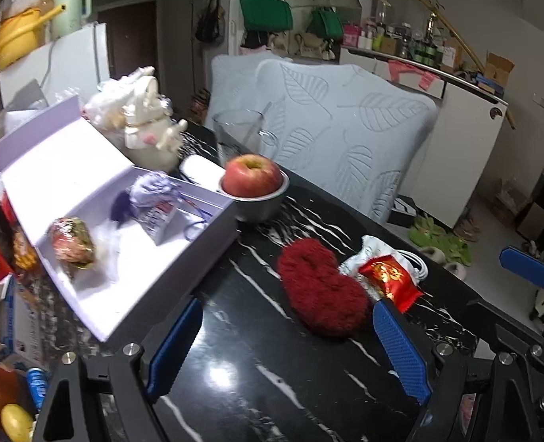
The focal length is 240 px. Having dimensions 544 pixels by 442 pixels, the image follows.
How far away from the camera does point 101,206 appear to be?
1.066ft

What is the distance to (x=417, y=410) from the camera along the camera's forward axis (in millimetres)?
150

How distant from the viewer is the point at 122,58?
7.898 ft

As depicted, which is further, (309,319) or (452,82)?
(452,82)

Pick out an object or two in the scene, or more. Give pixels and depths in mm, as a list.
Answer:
- open lilac gift box (88,200): 299 mm
- red plush heart (322,293): 212 mm
- black counter (247,360): 204 mm

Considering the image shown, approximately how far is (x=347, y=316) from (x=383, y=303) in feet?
0.38

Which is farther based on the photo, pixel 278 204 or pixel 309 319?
pixel 278 204

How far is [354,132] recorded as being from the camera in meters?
0.46

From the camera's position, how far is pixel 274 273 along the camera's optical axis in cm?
28.2

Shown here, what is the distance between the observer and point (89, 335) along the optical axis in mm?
201

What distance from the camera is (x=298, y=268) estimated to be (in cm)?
23.3

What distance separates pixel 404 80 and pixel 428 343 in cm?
150.3

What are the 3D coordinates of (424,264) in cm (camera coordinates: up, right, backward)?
(-5.7, 20.7, -28.1)

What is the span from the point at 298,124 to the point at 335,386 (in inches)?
20.35

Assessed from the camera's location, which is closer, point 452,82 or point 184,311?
point 184,311

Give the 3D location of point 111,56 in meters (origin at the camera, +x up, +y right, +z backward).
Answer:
(2.334, -2.295, -2.276)

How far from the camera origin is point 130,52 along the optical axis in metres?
2.44

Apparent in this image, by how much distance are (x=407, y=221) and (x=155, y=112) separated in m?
1.48
